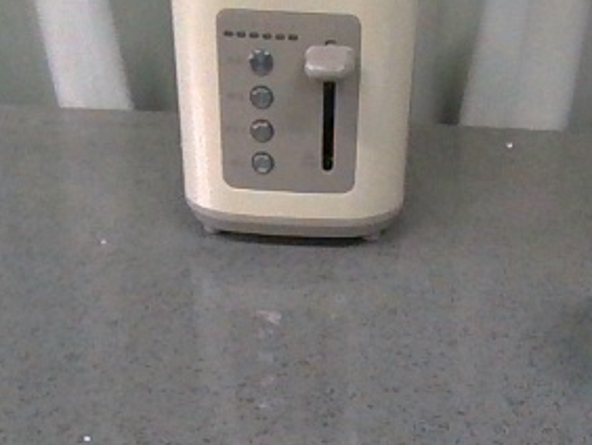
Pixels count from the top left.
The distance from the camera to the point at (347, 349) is 46 cm.
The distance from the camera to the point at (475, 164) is 73 cm.
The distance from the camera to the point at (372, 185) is 54 cm.
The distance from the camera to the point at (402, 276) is 54 cm.
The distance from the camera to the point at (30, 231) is 60 cm.
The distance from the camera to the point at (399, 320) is 49 cm.
